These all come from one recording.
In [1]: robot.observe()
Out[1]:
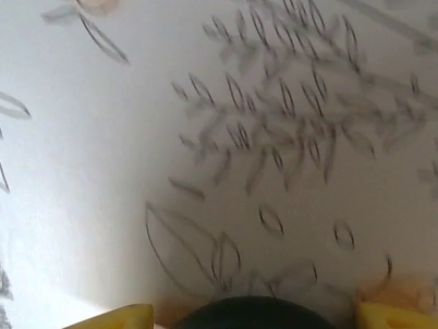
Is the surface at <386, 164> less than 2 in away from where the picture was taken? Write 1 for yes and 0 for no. 0
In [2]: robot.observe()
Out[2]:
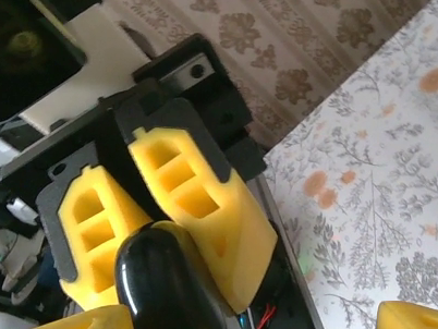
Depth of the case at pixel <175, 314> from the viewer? 3.7 in
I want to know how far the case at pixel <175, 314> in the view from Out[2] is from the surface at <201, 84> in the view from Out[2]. 4.1 in
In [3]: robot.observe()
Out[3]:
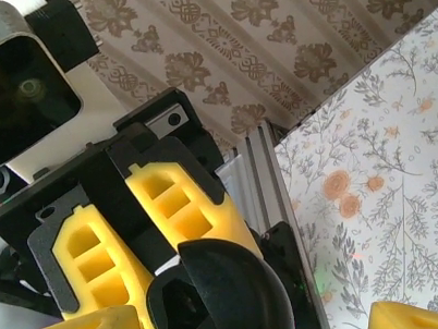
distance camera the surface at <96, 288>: 5.4 in
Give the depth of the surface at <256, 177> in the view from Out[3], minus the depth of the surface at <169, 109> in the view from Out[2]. 19.7 in
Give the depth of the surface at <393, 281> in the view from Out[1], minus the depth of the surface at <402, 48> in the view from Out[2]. -20.0 in
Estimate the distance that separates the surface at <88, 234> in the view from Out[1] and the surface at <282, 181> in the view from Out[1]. 1.8 in
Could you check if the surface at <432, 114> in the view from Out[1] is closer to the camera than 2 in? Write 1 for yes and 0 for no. 0
